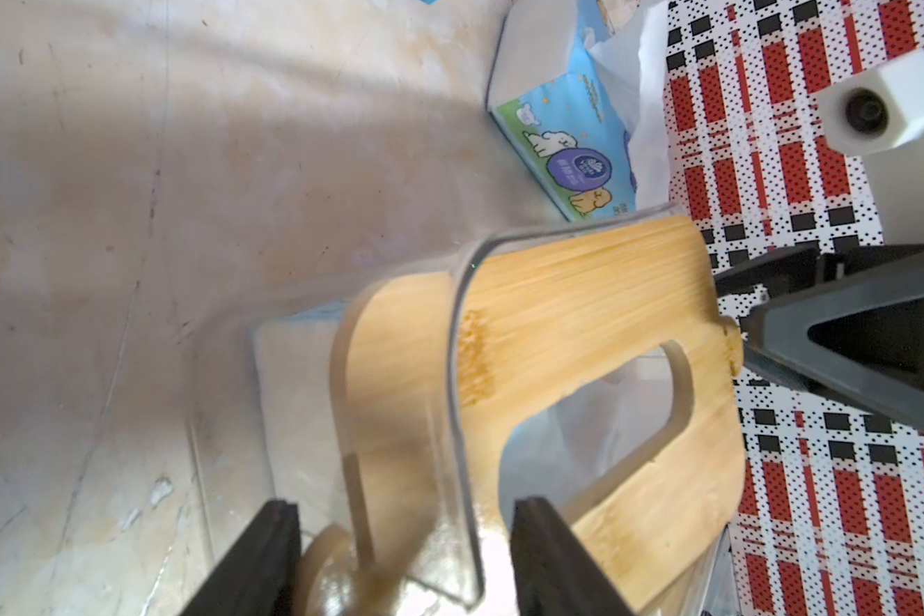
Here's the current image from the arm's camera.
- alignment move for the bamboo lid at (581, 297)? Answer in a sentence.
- Centering the claw on the bamboo lid at (581, 297) means moving it 1.9 inches to the right and 0.9 inches up.
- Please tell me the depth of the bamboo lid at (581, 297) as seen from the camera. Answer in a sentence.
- Looking through the camera, the bamboo lid at (581, 297) is about 5.1 inches away.
